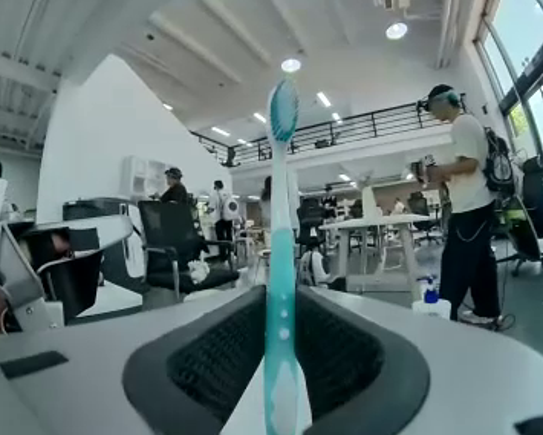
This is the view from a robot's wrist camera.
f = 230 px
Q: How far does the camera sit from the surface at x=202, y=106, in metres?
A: around 7.216 metres
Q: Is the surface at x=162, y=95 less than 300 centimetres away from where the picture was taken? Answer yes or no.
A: no
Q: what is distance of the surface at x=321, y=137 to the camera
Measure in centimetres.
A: around 607.0 centimetres
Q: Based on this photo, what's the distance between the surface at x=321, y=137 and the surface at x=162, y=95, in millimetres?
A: around 5196 millimetres
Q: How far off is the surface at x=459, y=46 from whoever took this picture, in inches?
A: around 133.7 inches
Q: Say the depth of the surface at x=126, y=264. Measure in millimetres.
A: around 2092 millimetres
